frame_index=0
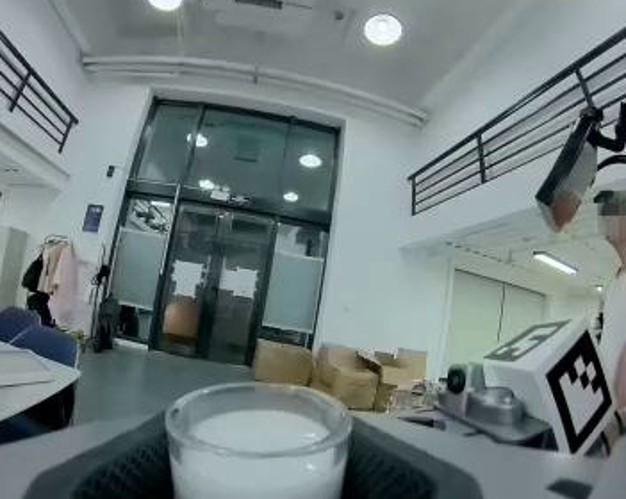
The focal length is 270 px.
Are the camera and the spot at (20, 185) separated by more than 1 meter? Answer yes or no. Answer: Yes.
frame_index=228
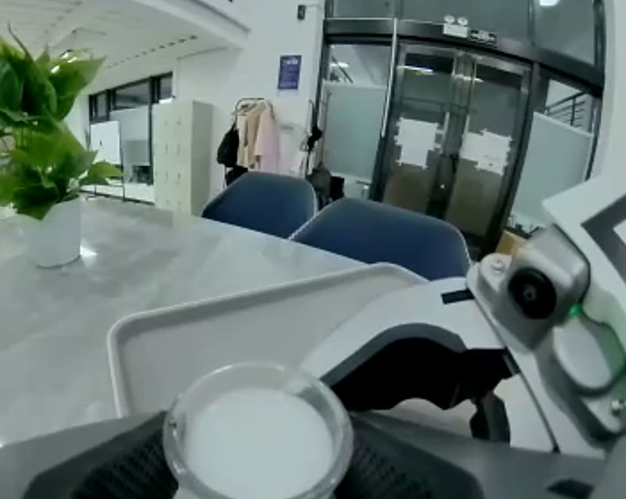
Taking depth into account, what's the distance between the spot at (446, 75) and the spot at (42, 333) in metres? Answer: Looks like 4.09 meters.
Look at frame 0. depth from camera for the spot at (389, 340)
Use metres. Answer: Depth: 4.47 meters.
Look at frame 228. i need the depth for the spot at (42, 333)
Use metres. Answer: 0.17 meters from the camera.
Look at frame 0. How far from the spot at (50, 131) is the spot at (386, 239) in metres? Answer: Somewhere around 5.89 meters.
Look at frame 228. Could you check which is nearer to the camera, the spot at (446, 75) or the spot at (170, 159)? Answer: The spot at (446, 75), I think.
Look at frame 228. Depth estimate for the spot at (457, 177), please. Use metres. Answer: It's 3.32 meters away.
